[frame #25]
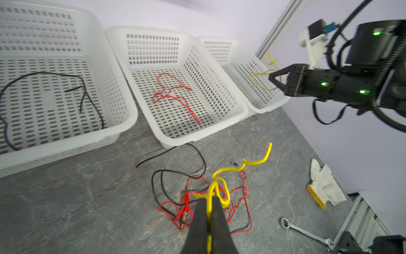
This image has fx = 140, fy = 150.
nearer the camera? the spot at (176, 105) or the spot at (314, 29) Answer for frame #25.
Should be the spot at (314, 29).
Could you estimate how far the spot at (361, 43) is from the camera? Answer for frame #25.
23.0cm from the camera.
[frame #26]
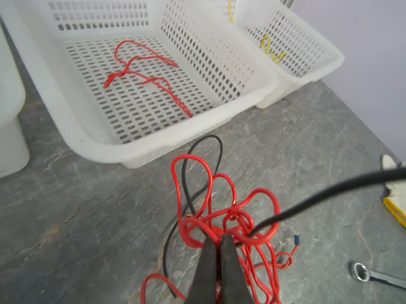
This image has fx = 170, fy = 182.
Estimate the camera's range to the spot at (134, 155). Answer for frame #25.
31.7cm from the camera.
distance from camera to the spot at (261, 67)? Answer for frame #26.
It's 25.4cm away.
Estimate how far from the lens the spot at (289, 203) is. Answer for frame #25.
About 41.1cm.
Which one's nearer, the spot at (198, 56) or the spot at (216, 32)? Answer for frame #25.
The spot at (198, 56) is nearer.
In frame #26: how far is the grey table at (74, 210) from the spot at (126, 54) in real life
approx 27.2cm
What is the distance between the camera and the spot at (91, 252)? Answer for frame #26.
18.9cm, roughly.
